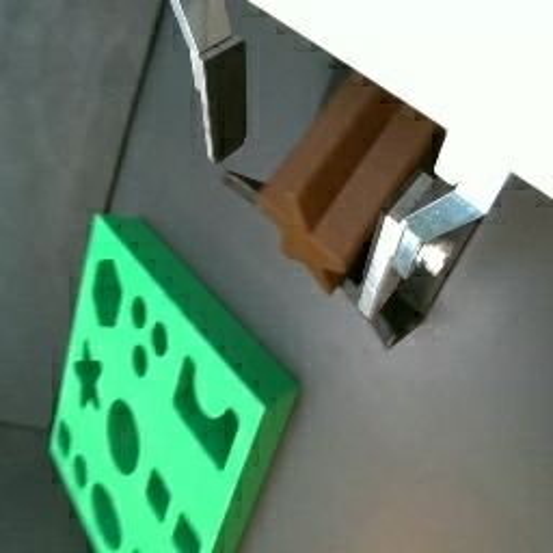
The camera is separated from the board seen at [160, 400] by 11.0in.
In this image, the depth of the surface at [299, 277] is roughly 10.3in.
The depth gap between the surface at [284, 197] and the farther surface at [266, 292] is 4.7in.
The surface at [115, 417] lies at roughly 13.1in from the camera.
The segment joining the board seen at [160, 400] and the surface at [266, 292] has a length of 4.4in.
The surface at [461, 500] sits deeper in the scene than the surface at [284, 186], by 1.5in.
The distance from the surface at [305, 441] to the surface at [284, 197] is 6.4in.
